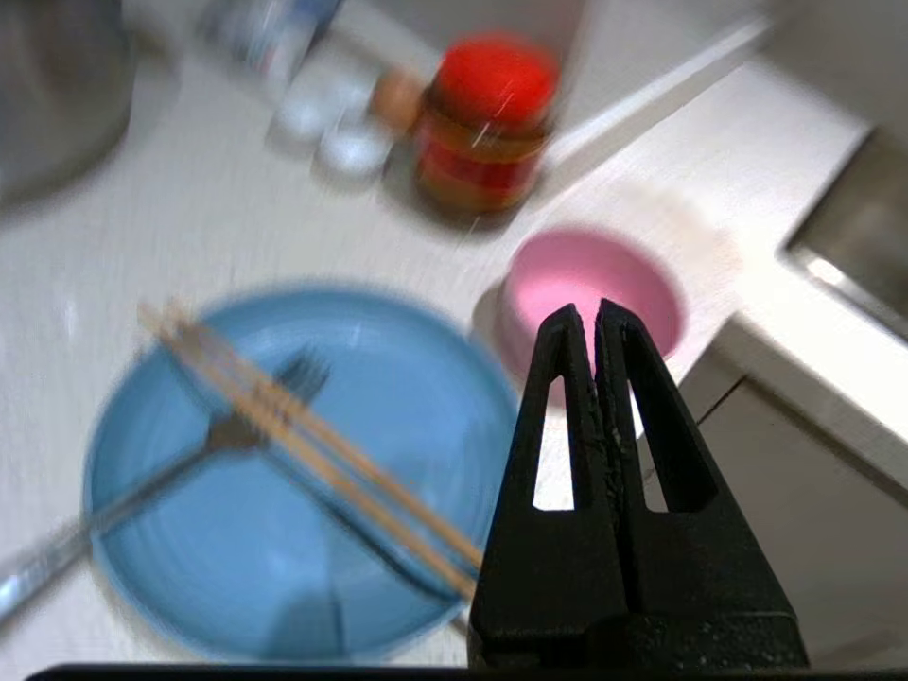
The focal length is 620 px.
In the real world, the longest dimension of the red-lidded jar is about 12.3 centimeters.
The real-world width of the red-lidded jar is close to 8.3 centimeters.
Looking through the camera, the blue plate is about 27.8 centimeters away.
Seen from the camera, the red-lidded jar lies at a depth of 38.9 centimeters.
